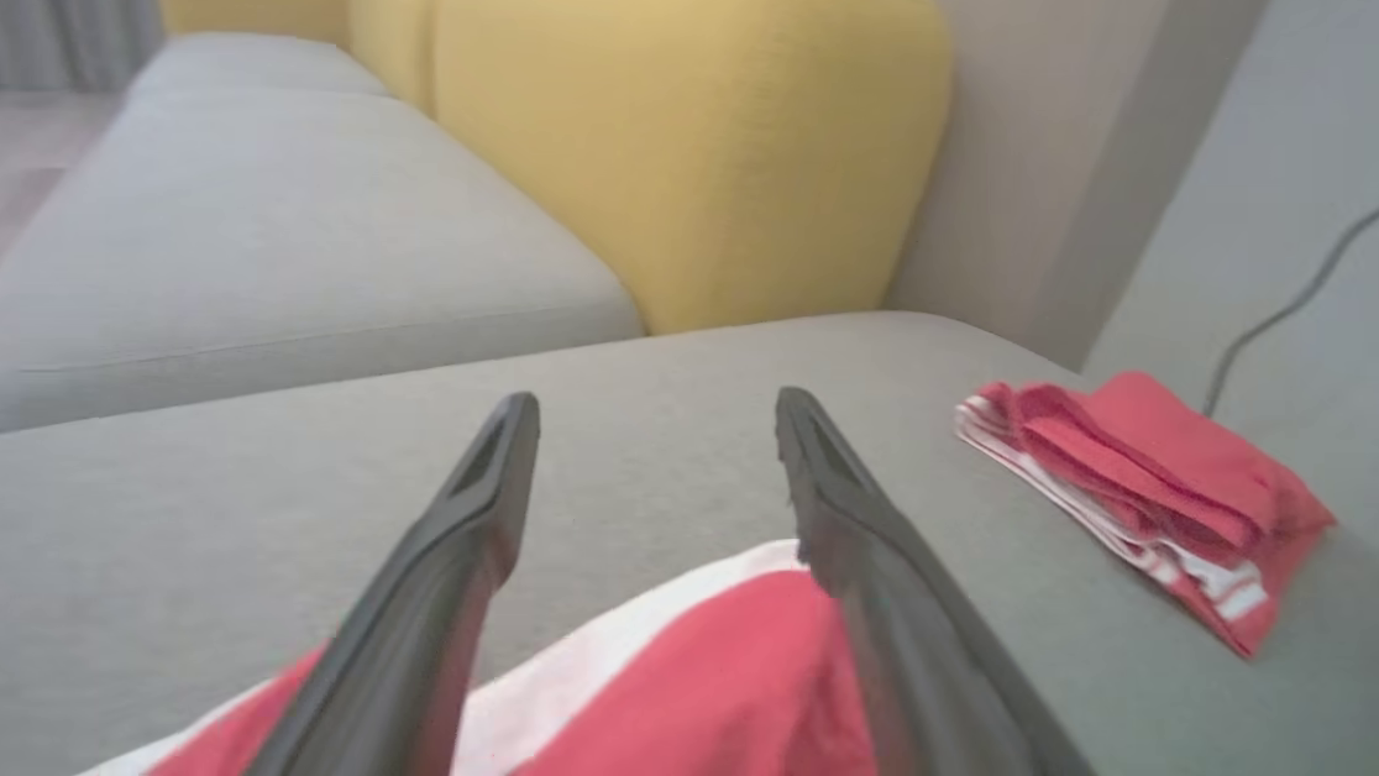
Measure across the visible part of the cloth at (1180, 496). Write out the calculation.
Real size ~ 17.0 cm
Edges: (1038, 386), (1288, 580)
Apparent size = sqrt((1288 - 1038)**2 + (580 - 386)**2) = 316 px
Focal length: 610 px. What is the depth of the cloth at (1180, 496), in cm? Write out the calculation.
Depth = focal length * real size / apparent size = 610 * 17.0 / 316 = 32.8 cm
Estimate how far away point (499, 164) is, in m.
1.067
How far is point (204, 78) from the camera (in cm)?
124.2
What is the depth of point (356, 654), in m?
0.060
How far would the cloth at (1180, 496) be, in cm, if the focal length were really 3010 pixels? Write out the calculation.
Depth = focal length * real size / apparent size = 3010 * 17.0 / 316 = 161.9 cm
